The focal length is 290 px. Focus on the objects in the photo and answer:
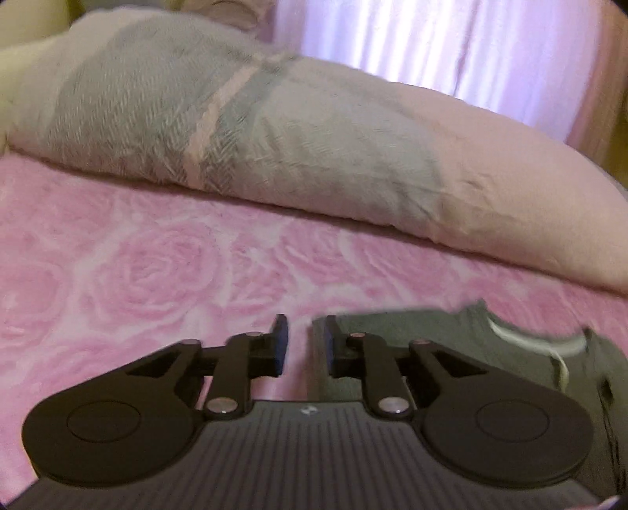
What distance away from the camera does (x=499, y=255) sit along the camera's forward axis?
30.4 cm

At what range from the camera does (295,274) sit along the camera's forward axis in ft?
0.81

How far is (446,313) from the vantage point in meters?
0.23

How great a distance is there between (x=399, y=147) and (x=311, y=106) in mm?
103

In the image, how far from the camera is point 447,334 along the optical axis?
8.42 inches

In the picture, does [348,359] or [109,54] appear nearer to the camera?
[348,359]

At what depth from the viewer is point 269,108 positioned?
0.27 m

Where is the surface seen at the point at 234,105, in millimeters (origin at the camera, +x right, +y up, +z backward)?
(-79, 160, -270)

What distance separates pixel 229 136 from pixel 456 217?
251 mm

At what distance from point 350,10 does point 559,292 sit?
1483 millimetres

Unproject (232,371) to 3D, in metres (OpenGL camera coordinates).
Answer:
(-0.022, -0.032, -0.076)

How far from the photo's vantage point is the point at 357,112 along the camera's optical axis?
0.975 feet

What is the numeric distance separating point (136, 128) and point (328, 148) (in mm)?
211

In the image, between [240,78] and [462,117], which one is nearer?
[240,78]

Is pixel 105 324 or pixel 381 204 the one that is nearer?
pixel 105 324

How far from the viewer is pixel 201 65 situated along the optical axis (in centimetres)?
30.9

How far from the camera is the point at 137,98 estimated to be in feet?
0.83

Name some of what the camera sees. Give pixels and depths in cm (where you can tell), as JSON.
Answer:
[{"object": "garment", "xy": [431, 334]}, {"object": "bulky rolled duvet", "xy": [274, 130], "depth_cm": 26.4}, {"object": "pale curtain", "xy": [431, 39], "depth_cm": 108.8}, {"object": "pink rose-patterned bedspread", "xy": [156, 274], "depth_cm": 22.1}]
